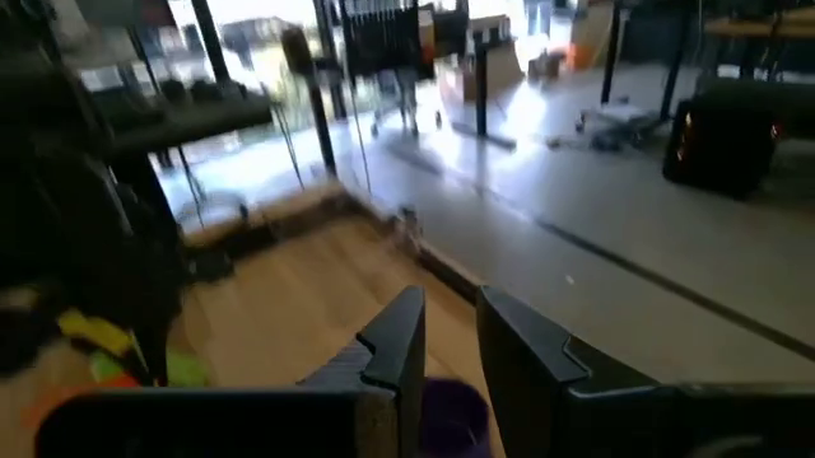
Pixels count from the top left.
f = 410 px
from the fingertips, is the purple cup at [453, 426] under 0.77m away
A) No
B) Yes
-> B) Yes
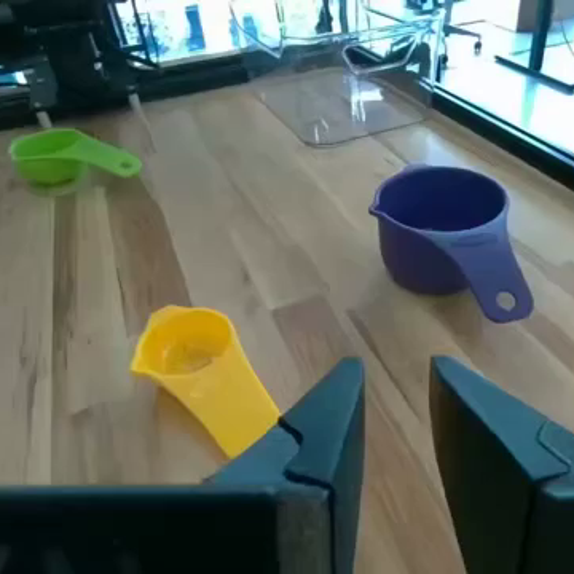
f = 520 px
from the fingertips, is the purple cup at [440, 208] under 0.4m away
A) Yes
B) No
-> A) Yes
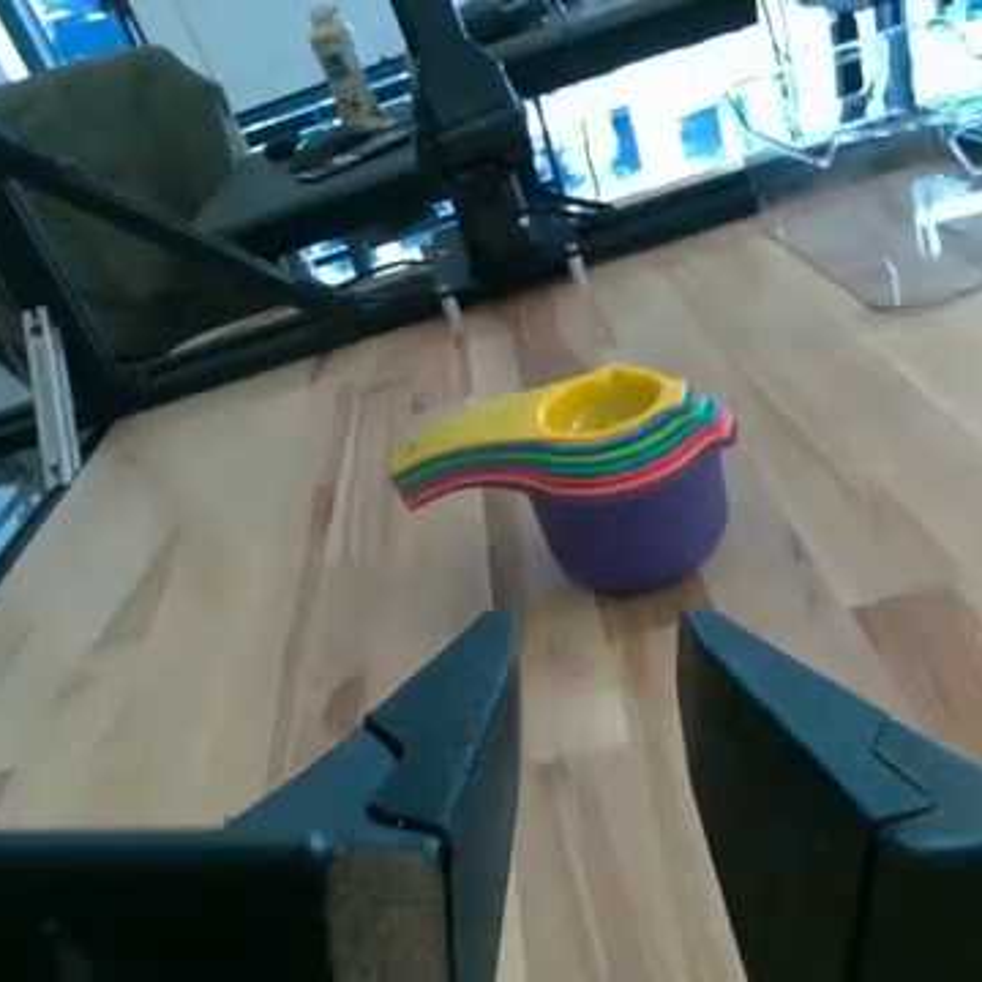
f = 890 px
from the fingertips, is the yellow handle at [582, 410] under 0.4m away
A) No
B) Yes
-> B) Yes
